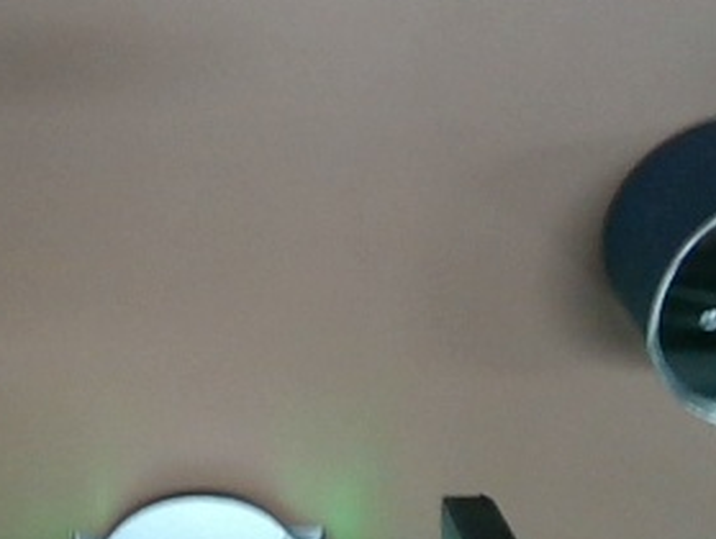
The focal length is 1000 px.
<question>How far is the point at column 424, row 44 from me, looking through this camera? No need to be exact.</question>
<answer>approx. 0.56m</answer>
<question>So how far away from us is the point at column 281, row 168 in this picture? No need to be exact.</question>
<answer>approx. 0.59m</answer>
<question>How far apart, point to point, are the point at column 281, row 168 and the point at column 147, row 509? No need to be exact.</question>
<answer>approx. 0.29m</answer>
